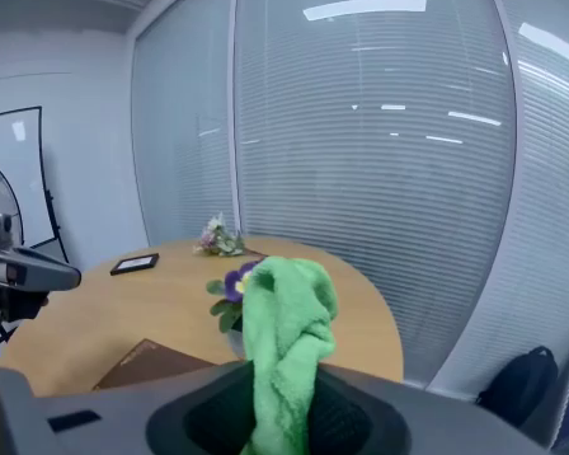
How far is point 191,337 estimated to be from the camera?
27.1 centimetres

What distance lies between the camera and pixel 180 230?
1170mm

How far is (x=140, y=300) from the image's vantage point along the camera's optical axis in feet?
1.202

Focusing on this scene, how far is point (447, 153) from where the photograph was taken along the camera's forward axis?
511 mm

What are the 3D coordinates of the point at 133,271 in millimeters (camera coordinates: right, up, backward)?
(-487, -122, -516)

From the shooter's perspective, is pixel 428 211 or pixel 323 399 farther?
pixel 428 211

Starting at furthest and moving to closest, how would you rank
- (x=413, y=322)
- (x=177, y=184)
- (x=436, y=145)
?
1. (x=177, y=184)
2. (x=413, y=322)
3. (x=436, y=145)

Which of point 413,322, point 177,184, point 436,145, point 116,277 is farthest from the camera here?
point 177,184

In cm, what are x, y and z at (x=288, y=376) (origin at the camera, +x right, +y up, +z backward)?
(0.2, -6.6, -6.9)

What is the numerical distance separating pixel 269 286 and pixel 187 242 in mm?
809

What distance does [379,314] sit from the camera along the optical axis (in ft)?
1.084

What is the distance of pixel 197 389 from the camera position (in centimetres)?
5.4

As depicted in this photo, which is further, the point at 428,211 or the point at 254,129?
the point at 254,129

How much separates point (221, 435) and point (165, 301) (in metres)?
0.407

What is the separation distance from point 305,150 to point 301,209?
0.749 feet

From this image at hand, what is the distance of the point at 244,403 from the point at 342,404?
49 mm

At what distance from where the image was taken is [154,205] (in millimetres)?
1279

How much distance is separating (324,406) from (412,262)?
2.345ft

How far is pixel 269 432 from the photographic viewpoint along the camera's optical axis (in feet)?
0.207

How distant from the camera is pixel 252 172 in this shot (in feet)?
2.828

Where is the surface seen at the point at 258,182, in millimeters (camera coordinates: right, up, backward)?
(-114, 202, -858)

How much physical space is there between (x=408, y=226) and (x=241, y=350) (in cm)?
65.1

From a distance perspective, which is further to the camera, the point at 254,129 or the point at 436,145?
the point at 254,129
